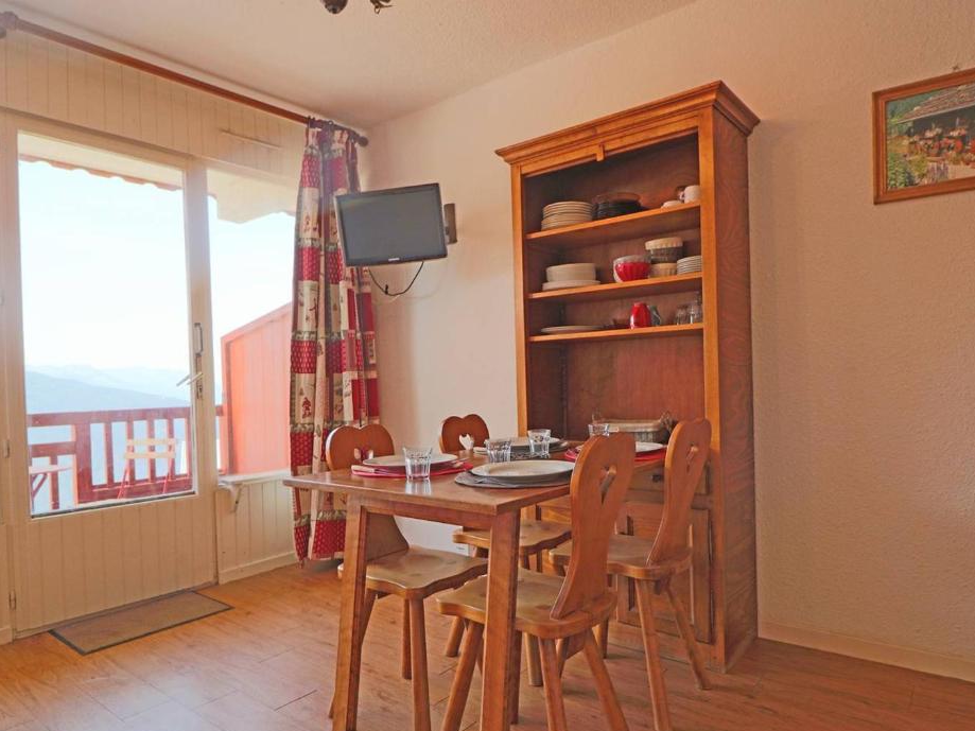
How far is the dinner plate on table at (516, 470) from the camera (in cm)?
170.7
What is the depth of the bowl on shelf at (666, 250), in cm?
252.3
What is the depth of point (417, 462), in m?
1.786
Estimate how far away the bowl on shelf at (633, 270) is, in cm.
252.5
